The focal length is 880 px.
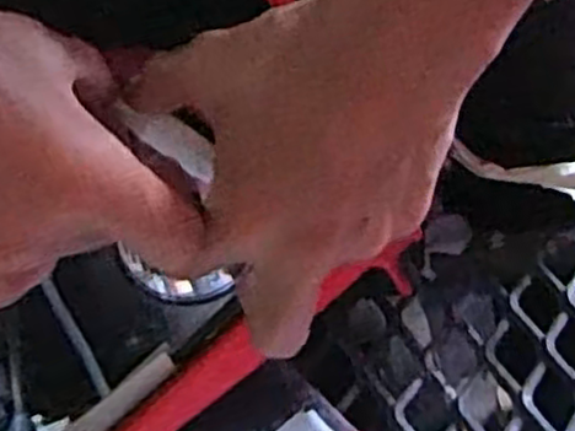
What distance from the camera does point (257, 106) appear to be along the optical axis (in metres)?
0.269

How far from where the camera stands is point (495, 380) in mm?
379

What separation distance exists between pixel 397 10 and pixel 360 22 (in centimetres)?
1.2

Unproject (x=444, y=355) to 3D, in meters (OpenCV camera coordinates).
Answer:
(0.070, 0.062, 0.391)

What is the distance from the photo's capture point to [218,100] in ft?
0.921

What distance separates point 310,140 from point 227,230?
0.038 m

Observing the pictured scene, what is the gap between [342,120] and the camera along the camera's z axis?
257mm

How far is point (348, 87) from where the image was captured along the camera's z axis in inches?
10.01

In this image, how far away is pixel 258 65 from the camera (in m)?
0.270

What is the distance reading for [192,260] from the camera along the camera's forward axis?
280 millimetres

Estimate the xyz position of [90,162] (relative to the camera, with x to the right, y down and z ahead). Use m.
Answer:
(-0.050, -0.015, 0.255)

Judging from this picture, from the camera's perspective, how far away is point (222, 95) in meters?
0.279

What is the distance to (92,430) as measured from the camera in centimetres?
36.0

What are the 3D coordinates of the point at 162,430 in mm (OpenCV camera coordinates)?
(-45, 83, 369)
